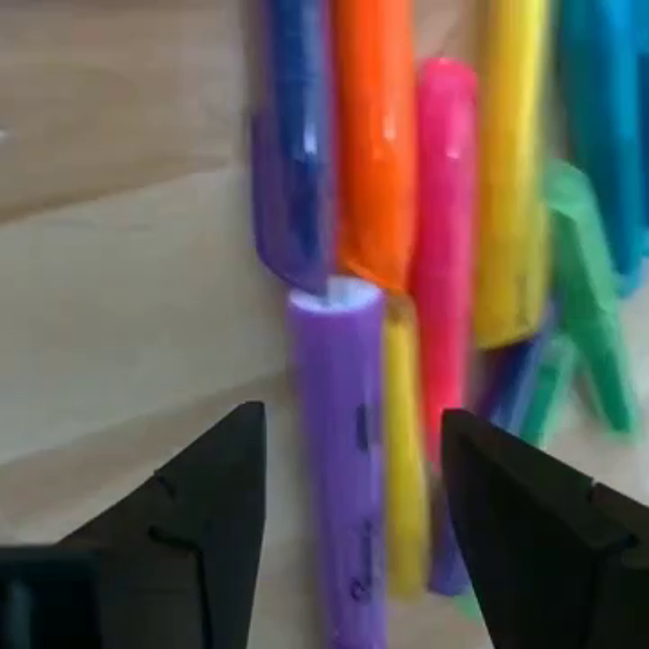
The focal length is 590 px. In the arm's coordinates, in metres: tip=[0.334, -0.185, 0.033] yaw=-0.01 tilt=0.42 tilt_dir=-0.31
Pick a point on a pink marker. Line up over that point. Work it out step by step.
Pink marker: at (444, 96)
Going straight down, the gripper lands at: (348, 416)
Gap right in the image: about 0.022 m
Gap up in the image: about 0.057 m
Image right, in the arm's axes = (cos(yaw), sin(yaw)) = (cos(-0.01), sin(-0.01)) = (1.000, -0.010)
Image up, in the arm's axes = (-sin(yaw), cos(yaw)) = (0.010, 1.000)
Move = gap right * image right + gap up * image up = 0.022 * (1.000, -0.010) + 0.057 * (0.010, 1.000) = (0.023, 0.057) m
Target = tip + move = (0.334, -0.185) + (0.023, 0.057) = (0.357, -0.128) m
Length of the move = sqrt(0.023^2 + 0.057^2) = 0.061 m
Lined up before the move (within 0.02 m)? 0.061 >= 0.02, so no
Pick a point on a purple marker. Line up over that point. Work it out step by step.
Purple marker: at (336, 321)
Going straight down, the gripper lands at: (348, 416)
Gap right in the image: about -0.002 m
Gap up in the image: about 0.020 m
Image right, in the arm's axes = (cos(yaw), sin(yaw)) = (cos(-0.01), sin(-0.01)) = (1.000, -0.010)
Image up, in the arm's axes = (-sin(yaw), cos(yaw)) = (0.010, 1.000)
Move = gap right * image right + gap up * image up = -0.002 * (1.000, -0.010) + 0.020 * (0.010, 1.000) = (-0.002, 0.020) m
Target = tip + move = (0.334, -0.185) + (-0.002, 0.020) = (0.332, -0.165) m
Length of the move = sqrt((-0.002)^2 + 0.020^2) = 0.02010 m
Lined up before the move (within 0.02 m)? 0.02010 >= 0.02, so no
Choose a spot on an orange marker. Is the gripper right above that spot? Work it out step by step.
Orange marker: at (372, 170)
Going straight down, the gripper lands at: (348, 416)
Gap right in the image: about 0.008 m
Gap up in the image: about 0.045 m
Image right, in the arm's axes = (cos(yaw), sin(yaw)) = (cos(-0.01), sin(-0.01)) = (1.000, -0.010)
Image up, in the arm's axes = (-sin(yaw), cos(yaw)) = (0.010, 1.000)
Move = gap right * image right + gap up * image up = 0.008 * (1.000, -0.010) + 0.045 * (0.010, 1.000) = (0.008, 0.045) m
Target = tip + move = (0.334, -0.185) + (0.008, 0.045) = (0.342, -0.140) m
Length of the move = sqrt(0.008^2 + 0.045^2) = 0.046 m
Lined up (within 0.02 m)? 0.046 >= 0.02, so no
